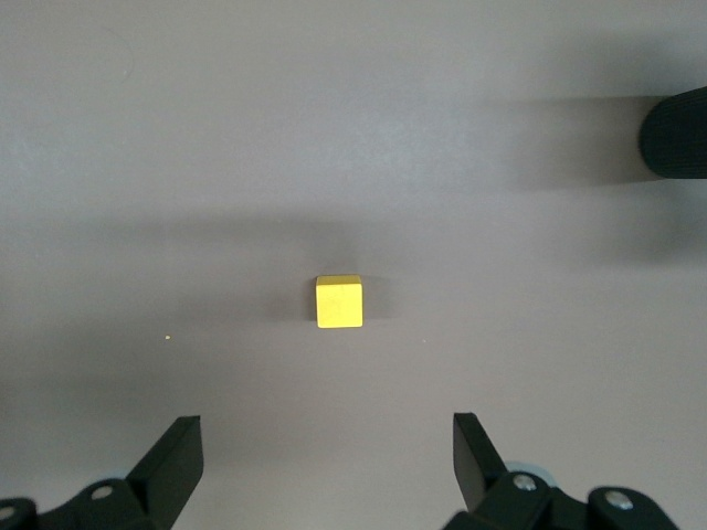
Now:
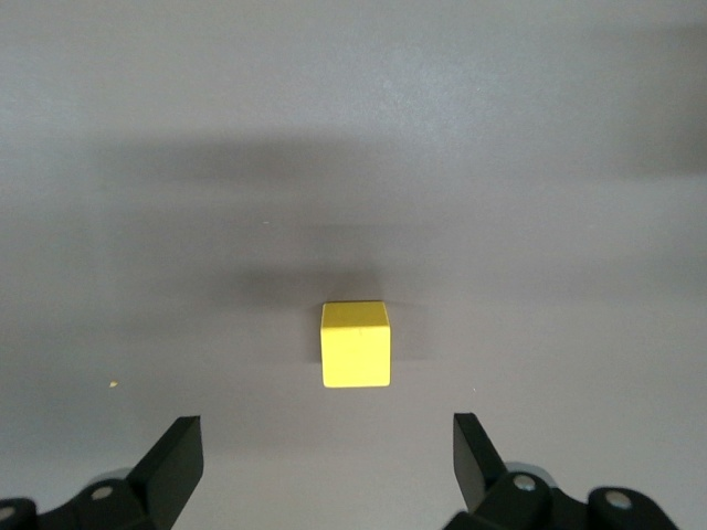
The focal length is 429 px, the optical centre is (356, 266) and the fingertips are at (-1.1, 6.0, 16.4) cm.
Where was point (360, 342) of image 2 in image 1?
[341, 295]
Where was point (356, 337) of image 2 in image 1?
[338, 291]
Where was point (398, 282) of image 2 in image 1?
[367, 261]
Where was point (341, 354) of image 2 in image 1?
[329, 303]
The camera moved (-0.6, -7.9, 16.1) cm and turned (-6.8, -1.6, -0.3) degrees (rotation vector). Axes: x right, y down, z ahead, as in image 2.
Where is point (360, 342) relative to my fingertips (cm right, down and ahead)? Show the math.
In image 1: (341, 295)
Lens distortion: small
Corrected for the turn = (341, 295) rotated by (6.8, 1.6, 0.3) degrees = (353, 244)
Shift in y = 244 - 342 = -98 px
Pixels from centre = 244 - 266 = -22 px
Depth = (focal length * move down - pixels from centre * move ahead) / shift = (429 * (-7.9) - (-22) * 16.1) / (-98) = (-3389.1 - (-354.2)) / (-98) = -3034.9 / (-98) = 31.0 cm
Right of the camera = (x - centre x) * depth / focal length = (360 - 356) * 31.0 / 429 = 0.3 cm
Down from the camera = (y - centre y) * depth / focal length = (342 - 266) * 31.0 / 429 = 5.5 cm
From the fingertips = (right, down, depth) - fingertips = (0.3, 5.5, 31.0) - (-1.1, 6.0, 16.4) = (1.4, -0.5, 14.6) cm
Between the fingers? no
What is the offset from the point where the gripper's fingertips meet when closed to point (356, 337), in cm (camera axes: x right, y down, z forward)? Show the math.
In image 1: (338, 291)
Lens distortion: small
Corrected for the turn = (338, 291) rotated by (6.8, 1.6, 0.3) degrees = (350, 240)
Shift in y = 240 - 337 = -97 px
Pixels from centre = 240 - 266 = -26 px
Depth = (focal length * move down - pixels from centre * move ahead) / shift = (429 * (-7.9) - (-26) * 16.1) / (-97) = (-3389.1 - (-418.6)) / (-97) = -2970.5 / (-97) = 30.6 cm
Right of the camera = (x - centre x) * depth / focal length = (356 - 356) * 30.6 / 429 = 0.0 cm
Down from the camera = (y - centre y) * depth / focal length = (337 - 266) * 30.6 / 429 = 5.1 cm
From the fingertips = (right, down, depth) - fingertips = (0.0, 5.1, 30.6) - (-1.1, 6.0, 16.4) = (1.1, -0.9, 14.2) cm
Between the fingers? no
